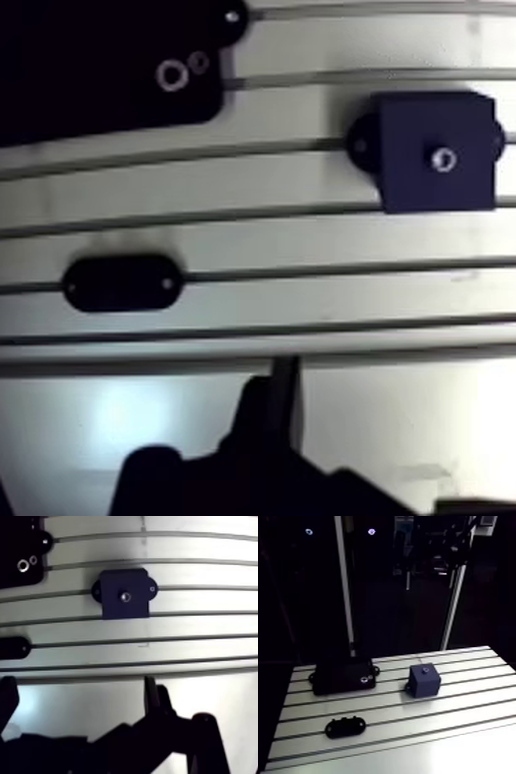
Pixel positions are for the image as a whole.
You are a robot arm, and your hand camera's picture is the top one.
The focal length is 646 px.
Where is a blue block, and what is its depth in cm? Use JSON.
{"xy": [411, 181], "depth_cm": 41.0}
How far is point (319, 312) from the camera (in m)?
0.522
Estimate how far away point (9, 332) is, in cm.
52.1
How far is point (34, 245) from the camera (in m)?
0.492
